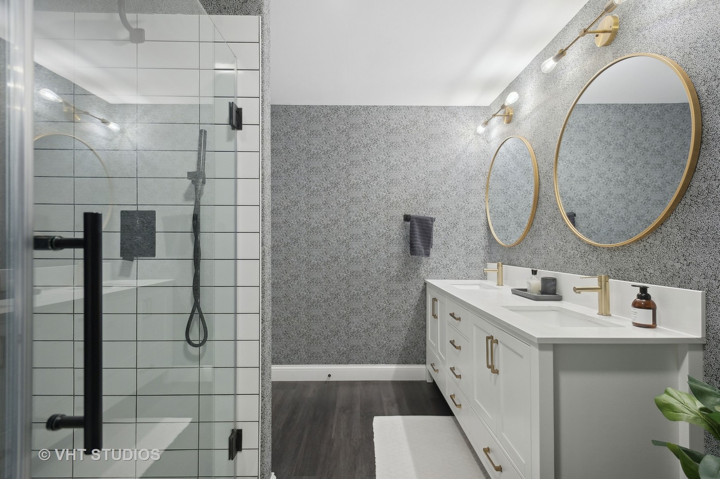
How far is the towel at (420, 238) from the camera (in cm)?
290.0
